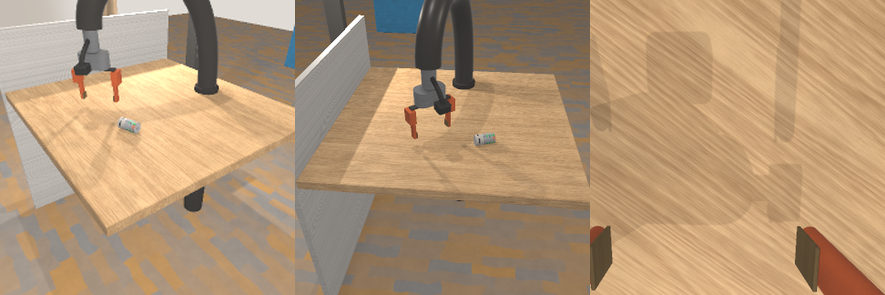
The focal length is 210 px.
the spot at (829, 215) distance to camera	0.17 m
camera-to-spot at (668, 28) distance	0.13 m
true distance the spot at (723, 231) to the spot at (829, 215)	0.08 m
viewer distance to the spot at (737, 214)	0.16 m
